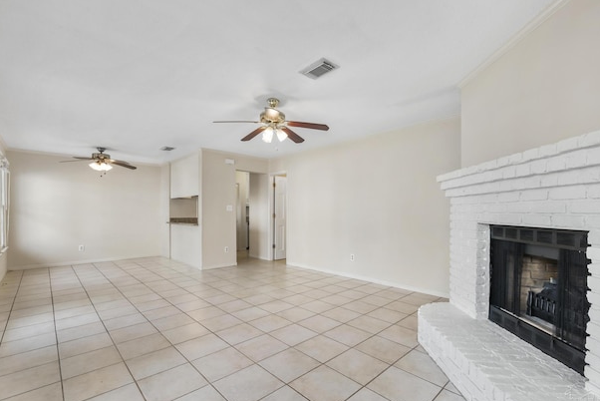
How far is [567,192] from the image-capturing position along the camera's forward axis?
154 cm

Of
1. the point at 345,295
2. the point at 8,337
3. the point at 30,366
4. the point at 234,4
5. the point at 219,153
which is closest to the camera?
the point at 234,4

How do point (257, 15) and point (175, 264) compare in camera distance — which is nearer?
point (257, 15)

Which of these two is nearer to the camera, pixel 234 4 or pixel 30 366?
pixel 234 4

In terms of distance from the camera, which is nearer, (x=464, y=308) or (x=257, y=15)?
(x=257, y=15)

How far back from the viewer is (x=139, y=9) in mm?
1766

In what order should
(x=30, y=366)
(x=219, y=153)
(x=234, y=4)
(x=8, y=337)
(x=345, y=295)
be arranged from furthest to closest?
(x=219, y=153)
(x=345, y=295)
(x=8, y=337)
(x=30, y=366)
(x=234, y=4)

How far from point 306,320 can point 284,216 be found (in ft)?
13.1

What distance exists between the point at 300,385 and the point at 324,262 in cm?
352

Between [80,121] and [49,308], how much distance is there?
2.45 meters

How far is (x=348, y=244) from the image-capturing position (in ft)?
16.4

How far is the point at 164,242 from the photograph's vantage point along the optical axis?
7.35 metres

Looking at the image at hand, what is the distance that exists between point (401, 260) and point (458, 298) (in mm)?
1681

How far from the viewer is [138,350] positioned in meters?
2.45

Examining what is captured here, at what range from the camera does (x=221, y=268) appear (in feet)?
18.9

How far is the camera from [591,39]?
61.2 inches

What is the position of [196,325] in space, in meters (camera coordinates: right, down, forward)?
(-1.08, 1.31, 2.97)

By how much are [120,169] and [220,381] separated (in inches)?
259

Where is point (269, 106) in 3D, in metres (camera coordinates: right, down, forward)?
(-0.34, -1.05, 3.19)

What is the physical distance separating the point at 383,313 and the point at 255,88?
2.84 m

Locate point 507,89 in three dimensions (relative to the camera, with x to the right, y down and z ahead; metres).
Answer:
(1.58, -0.84, 2.16)

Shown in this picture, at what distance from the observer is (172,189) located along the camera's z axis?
22.8 ft

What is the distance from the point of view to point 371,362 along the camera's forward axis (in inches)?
88.1
